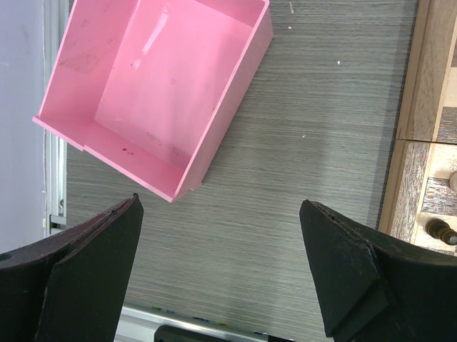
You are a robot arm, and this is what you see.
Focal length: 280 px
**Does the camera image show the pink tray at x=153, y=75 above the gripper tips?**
Yes.

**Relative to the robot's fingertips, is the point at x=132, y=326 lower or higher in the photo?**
The point at x=132, y=326 is lower in the photo.

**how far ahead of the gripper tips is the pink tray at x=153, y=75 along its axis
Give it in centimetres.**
Roughly 18.3cm ahead of the tips.

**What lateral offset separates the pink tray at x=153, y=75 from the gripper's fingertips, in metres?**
Estimate: 0.074m left.

